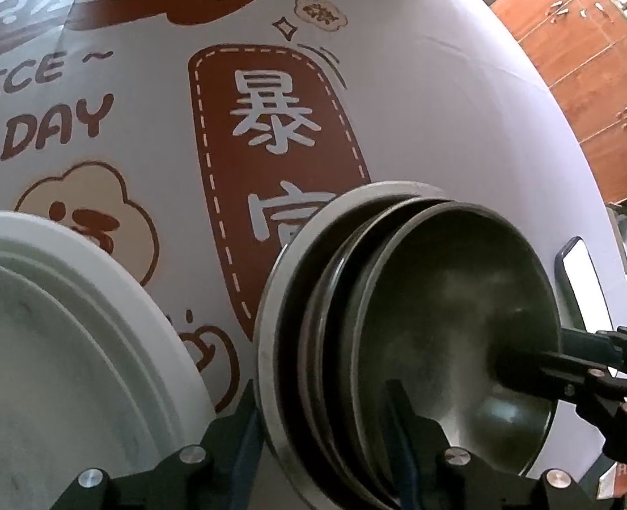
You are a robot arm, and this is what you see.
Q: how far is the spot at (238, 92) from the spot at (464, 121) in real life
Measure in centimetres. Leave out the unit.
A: 19.4
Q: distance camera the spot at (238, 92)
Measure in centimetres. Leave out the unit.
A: 19.4
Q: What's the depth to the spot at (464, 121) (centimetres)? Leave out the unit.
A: 27.3
